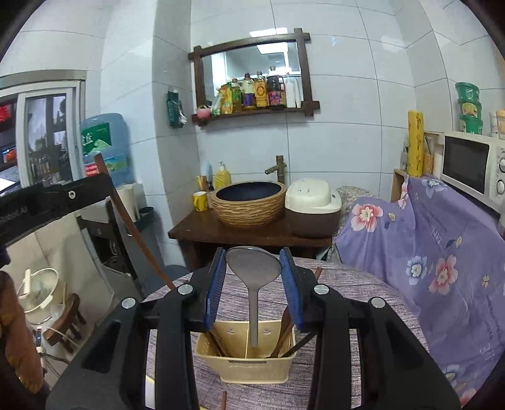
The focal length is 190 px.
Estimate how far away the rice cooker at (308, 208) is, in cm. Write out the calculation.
Physical span ≈ 22.1 cm
Edges: (285, 208), (341, 208)
Apparent span = 341 − 285 = 56 px
Distance = focal length × physical span / apparent span = 190 × 22.1 / 56 = 75.0 cm
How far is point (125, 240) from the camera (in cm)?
81.4
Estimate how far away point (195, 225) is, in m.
0.994
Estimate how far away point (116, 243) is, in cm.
77.6
